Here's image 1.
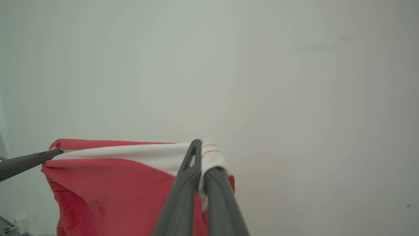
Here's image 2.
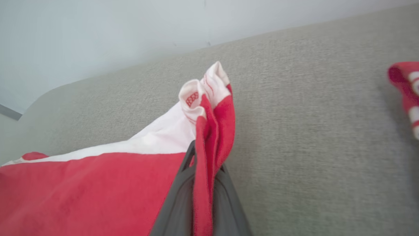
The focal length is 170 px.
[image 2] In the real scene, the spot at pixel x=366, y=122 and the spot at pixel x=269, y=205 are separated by 95 millimetres, point to point.
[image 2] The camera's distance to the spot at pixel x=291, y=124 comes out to 146 millimetres.
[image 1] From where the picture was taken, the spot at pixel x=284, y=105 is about 311 millimetres away.
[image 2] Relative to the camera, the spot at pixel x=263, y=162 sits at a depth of 138 millimetres.
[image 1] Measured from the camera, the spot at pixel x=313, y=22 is 290 millimetres away.
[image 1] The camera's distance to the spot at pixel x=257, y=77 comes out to 308 millimetres.
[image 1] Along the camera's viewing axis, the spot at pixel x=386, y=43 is 280 millimetres out.
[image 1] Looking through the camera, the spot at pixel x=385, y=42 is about 280 millimetres away.
